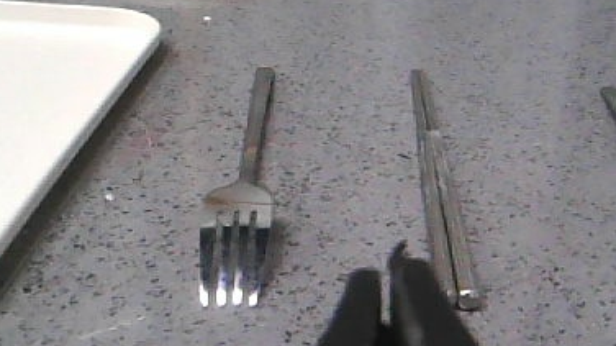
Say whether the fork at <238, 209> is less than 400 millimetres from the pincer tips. yes
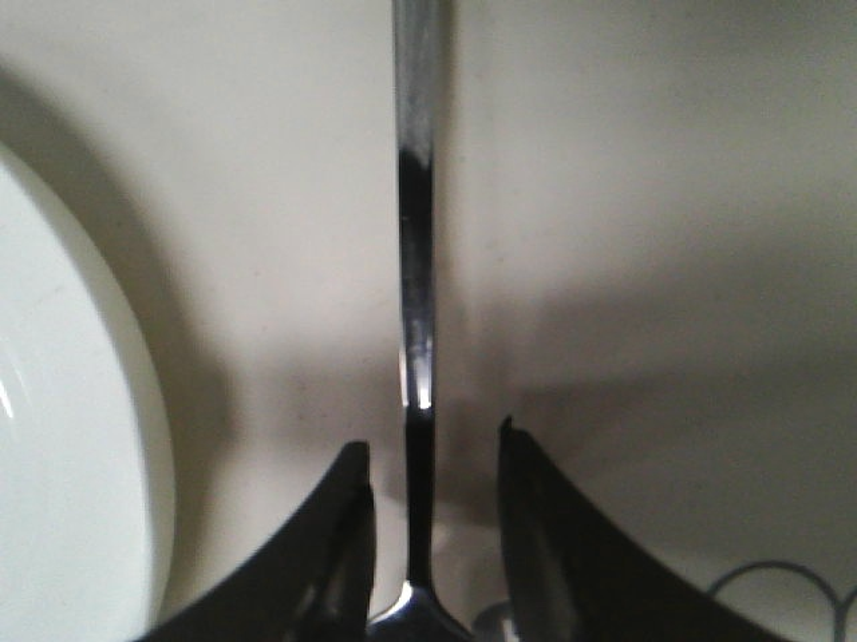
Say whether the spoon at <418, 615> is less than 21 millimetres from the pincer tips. no
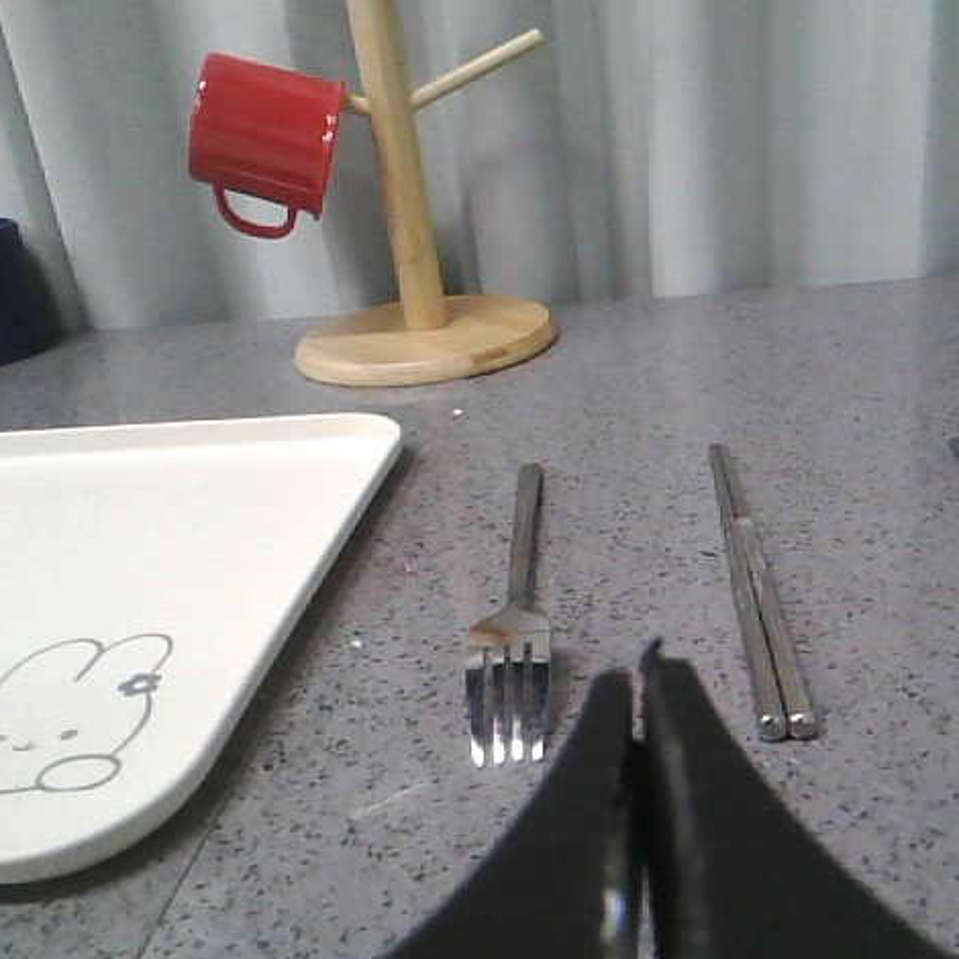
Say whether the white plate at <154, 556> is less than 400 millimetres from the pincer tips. yes
